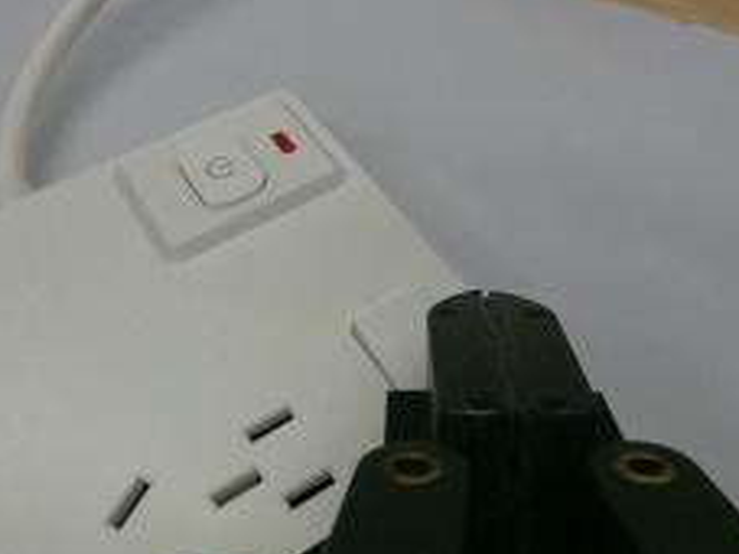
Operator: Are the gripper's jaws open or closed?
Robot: Closed
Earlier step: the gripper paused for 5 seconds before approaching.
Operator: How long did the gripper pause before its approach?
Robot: 5 seconds
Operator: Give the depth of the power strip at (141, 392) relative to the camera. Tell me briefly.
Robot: The camera is 11.5 cm from the power strip at (141, 392).
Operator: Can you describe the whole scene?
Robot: A white power strip with a power-symbol button, a small red indicator and socket slots lies on a pale surface, with a white cable at the upper left. A black gripper reaches in from the bottom right, and a bit of wood-coloured surface shows at the top right corner.
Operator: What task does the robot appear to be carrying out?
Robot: It seems to be working at a power strip, perhaps to press a switch or handle a plug.
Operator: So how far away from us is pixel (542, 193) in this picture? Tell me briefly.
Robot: Somewhere near 16.9 cm.
